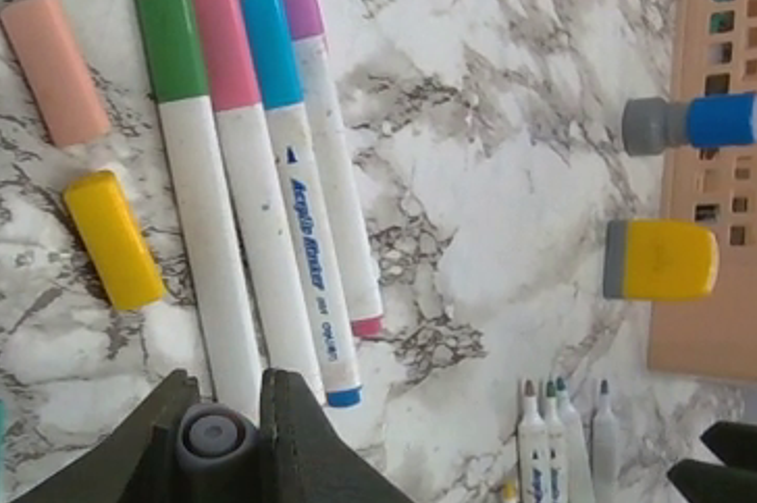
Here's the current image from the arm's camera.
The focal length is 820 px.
Straight-line distance, gripper fingertips to the green cap at (x=175, y=67) in cm? Answer in a sentence.
=> It's 8.2 cm.
Could you work out how far sideways the hand has to go to line up with the white pen at (x=265, y=15) in cm? Tell me briefly.
=> 0.7 cm right, roughly.
What's the z-distance of the yellow block at (x=107, y=225) from the camera in cm? Answer in a sentence.
=> Its depth is about 17.7 cm.
